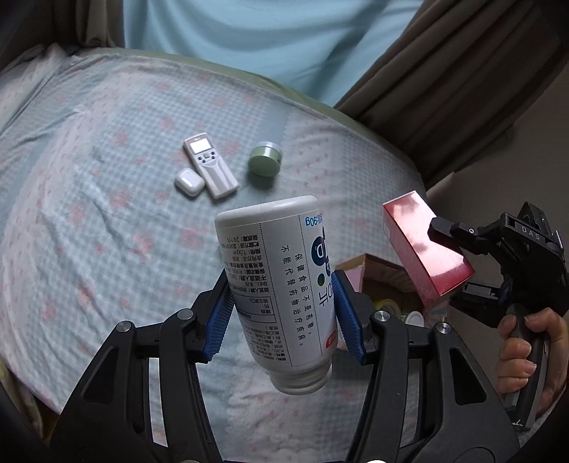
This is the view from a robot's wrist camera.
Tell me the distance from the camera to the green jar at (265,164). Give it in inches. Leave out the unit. 17.1
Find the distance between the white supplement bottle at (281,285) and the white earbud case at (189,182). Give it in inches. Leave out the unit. 14.2
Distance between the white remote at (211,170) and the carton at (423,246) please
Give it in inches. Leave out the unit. 15.1
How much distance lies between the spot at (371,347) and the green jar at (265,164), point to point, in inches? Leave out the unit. 16.0
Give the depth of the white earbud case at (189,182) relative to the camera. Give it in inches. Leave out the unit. 15.0
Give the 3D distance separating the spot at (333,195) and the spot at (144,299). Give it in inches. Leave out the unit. 18.0
